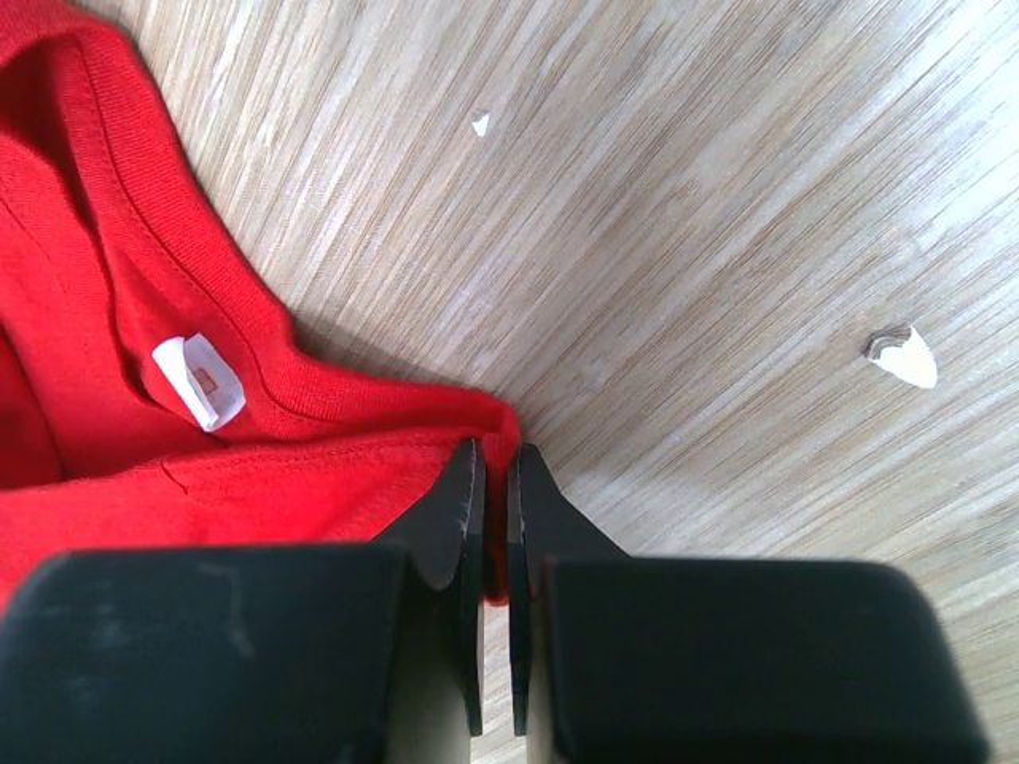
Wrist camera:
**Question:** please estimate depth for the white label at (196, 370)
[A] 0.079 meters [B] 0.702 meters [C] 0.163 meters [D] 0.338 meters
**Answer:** C

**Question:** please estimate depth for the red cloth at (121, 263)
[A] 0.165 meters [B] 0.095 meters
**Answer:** A

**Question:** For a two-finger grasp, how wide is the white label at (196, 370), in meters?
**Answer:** 0.014 meters.

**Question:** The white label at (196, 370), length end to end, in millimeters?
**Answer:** 25 millimeters.

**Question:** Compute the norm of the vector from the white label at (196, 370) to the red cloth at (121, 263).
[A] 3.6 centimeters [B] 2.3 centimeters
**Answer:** A

